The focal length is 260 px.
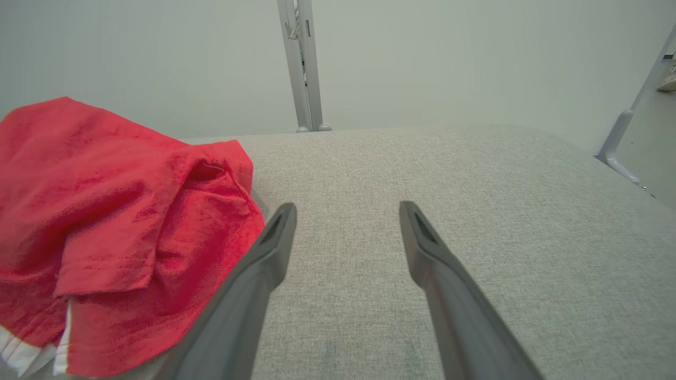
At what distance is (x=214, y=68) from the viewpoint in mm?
624

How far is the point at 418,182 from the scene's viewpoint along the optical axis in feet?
0.932

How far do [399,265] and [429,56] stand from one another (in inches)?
23.97

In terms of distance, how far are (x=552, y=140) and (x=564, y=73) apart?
1.647 feet

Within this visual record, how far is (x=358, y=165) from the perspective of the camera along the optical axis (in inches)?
12.40

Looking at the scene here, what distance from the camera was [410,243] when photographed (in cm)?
9.4

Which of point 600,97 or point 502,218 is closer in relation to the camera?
point 502,218

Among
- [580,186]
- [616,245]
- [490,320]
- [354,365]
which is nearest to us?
[490,320]

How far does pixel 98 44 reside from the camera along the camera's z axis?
1.878 ft

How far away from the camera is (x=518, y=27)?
23.55 inches

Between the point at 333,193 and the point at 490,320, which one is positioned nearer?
the point at 490,320

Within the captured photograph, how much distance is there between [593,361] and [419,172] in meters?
0.206

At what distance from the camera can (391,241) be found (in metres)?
0.220

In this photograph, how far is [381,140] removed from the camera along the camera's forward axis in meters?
0.372

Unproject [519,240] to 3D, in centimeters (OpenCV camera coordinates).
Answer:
(15.4, 4.3, 21.6)

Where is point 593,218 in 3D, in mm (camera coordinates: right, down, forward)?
(242, 26, 234)

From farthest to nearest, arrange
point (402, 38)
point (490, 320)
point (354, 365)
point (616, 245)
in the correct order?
point (402, 38) → point (616, 245) → point (354, 365) → point (490, 320)

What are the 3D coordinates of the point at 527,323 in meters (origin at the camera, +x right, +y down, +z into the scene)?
(0.124, 0.086, 0.164)

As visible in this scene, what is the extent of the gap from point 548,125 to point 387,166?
0.759 m

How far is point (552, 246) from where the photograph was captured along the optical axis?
210 mm

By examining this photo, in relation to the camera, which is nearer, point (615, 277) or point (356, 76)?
point (615, 277)

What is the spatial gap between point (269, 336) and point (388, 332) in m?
0.077

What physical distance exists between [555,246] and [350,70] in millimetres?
575
